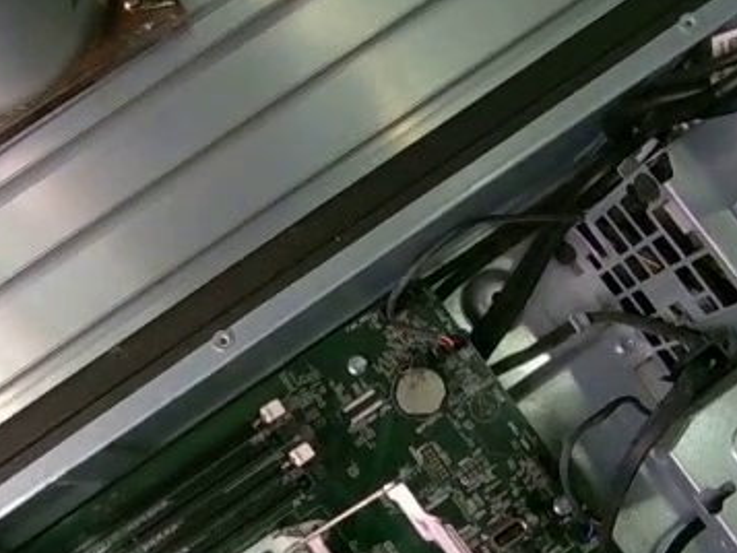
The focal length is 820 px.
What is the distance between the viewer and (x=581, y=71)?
212mm

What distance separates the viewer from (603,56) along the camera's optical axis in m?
0.21

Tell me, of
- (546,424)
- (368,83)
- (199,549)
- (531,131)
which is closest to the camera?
(531,131)

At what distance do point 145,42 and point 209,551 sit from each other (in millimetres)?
234

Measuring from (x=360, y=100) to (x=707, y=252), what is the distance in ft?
0.57

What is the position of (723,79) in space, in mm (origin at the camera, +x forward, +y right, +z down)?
(270, 107, -59)

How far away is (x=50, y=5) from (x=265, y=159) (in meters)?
0.11

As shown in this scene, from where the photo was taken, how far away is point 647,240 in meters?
0.31

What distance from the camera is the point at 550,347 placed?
0.36m

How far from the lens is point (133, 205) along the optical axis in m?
0.37

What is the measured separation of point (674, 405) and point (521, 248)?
0.394ft

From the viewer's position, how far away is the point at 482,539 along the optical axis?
328 mm

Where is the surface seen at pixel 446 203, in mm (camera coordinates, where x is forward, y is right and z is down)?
(203, 18, -17)

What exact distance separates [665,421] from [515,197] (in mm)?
113

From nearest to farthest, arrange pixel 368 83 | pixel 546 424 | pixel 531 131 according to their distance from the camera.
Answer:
1. pixel 531 131
2. pixel 546 424
3. pixel 368 83

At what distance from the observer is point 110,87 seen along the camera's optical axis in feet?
1.26

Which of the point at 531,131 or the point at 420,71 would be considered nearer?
the point at 531,131

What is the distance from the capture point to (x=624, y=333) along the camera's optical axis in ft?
1.19

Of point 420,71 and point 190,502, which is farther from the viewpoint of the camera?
point 420,71

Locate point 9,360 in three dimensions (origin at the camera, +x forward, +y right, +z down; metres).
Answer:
(0.353, -0.162, 0.037)

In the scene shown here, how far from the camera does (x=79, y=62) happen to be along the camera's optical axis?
0.38 m

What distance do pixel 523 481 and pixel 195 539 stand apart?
0.446 ft

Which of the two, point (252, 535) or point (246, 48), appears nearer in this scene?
point (252, 535)
